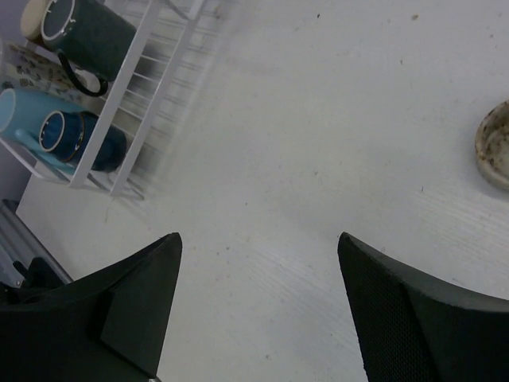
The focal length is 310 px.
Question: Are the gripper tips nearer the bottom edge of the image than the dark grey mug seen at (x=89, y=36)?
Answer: Yes.

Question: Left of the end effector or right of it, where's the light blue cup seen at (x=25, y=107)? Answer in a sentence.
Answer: To bring the tool in line with the light blue cup seen at (x=25, y=107), nudge it left.

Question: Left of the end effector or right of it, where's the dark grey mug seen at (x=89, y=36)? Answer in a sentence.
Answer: To bring the tool in line with the dark grey mug seen at (x=89, y=36), nudge it left.

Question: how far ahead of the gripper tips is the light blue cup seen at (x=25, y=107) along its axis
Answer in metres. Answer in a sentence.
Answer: Ignoring sideways offset, the light blue cup seen at (x=25, y=107) is ahead of the fingertips along the gripper's pointing direction by 0.235 m.

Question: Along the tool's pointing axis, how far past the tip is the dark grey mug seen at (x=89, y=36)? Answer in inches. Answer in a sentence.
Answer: The forward offset of the dark grey mug seen at (x=89, y=36) from the gripper's fingertips along the tool axis is 12.5 in.

